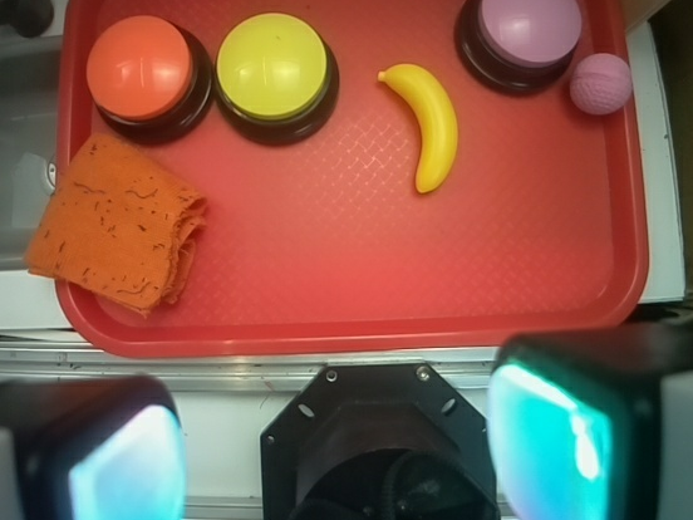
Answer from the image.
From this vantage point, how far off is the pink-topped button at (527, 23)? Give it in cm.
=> roughly 26.0 cm
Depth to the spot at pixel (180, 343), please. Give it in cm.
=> roughly 27.3 cm
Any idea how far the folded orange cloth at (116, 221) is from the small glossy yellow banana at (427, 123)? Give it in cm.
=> roughly 20.9 cm
